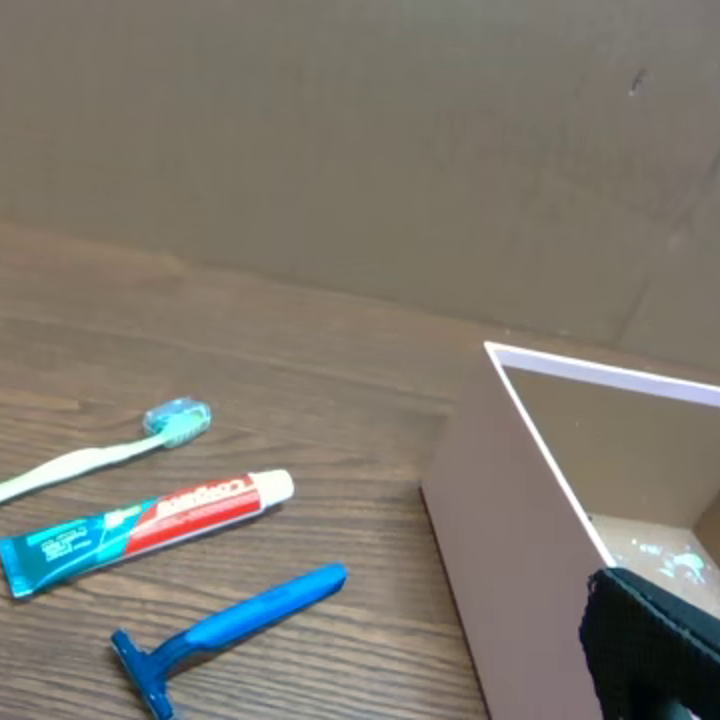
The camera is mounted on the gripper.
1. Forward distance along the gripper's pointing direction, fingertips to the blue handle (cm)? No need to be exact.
15
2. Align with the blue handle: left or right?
right
